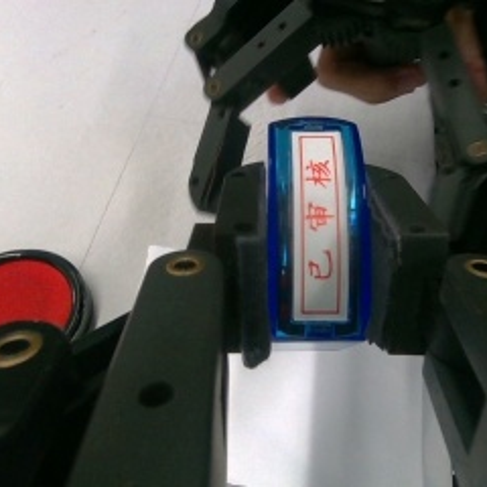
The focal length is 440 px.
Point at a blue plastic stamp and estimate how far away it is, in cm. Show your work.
Location: (317, 177)
Endpoints: (319, 118), (319, 339)
Apparent size = 339 - 118 = 221 px
Physical size: about 5.6 cm
Distance from the camera = focal length * physical size / apparent size = 440 * 5.6 / 221 = 11.1 cm
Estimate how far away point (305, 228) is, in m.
0.104
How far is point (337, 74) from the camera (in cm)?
19.9
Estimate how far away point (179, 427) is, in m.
0.050
